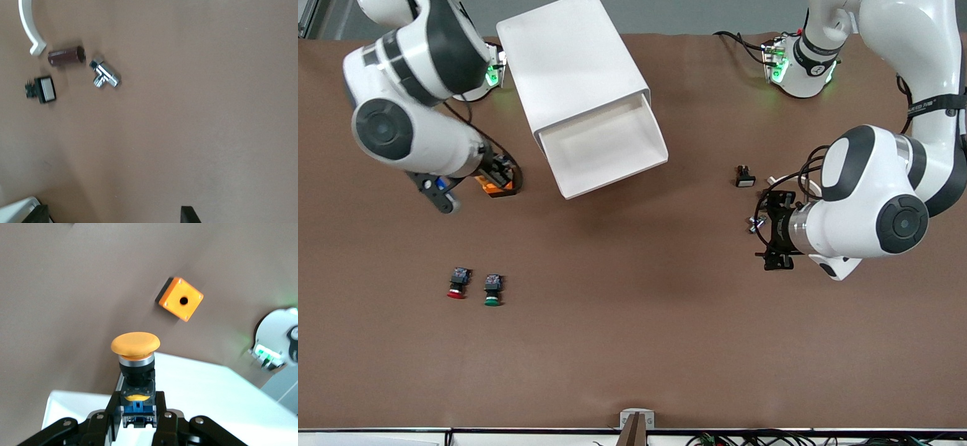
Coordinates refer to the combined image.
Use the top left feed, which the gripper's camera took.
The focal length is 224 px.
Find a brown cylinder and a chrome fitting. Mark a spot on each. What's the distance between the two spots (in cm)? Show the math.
Brown cylinder: pixel (66, 55), depth ~ 38.6 cm
Chrome fitting: pixel (103, 74), depth ~ 38.3 cm
Offset in the image plane ~ 7.2 cm
Depth offset = 38.6 - 38.3 = 0.3 cm
Straight-line distance = sqrt(offset in the image plane**2 + depth offset**2) = sqrt(7.2**2 + 0.3**2) = 7.2 cm
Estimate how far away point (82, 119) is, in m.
0.448
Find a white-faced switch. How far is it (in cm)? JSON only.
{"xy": [41, 90], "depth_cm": 41.8}
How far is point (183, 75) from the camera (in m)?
0.363
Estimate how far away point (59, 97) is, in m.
0.447
